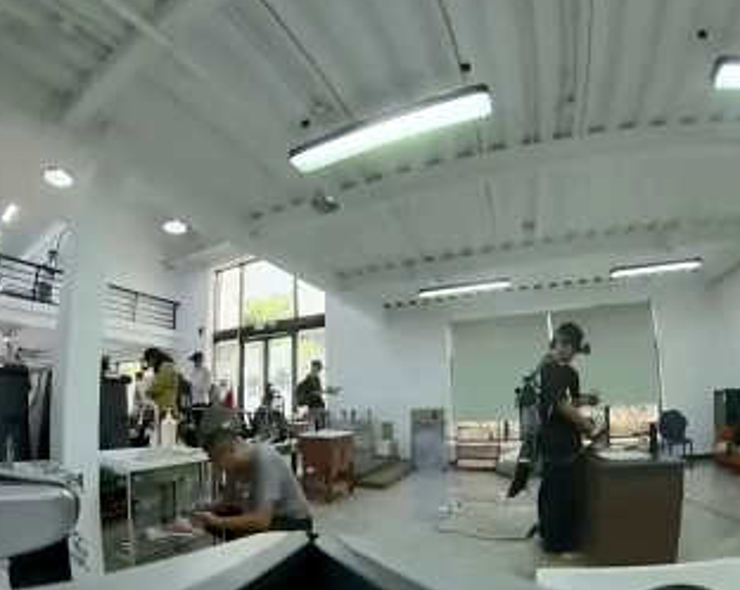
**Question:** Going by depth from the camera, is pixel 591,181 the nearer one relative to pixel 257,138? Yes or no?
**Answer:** no

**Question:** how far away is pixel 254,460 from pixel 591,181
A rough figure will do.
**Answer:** 3.4 m

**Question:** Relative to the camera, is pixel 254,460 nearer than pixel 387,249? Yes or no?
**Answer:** yes

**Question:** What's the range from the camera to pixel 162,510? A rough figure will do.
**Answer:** 1.8 m

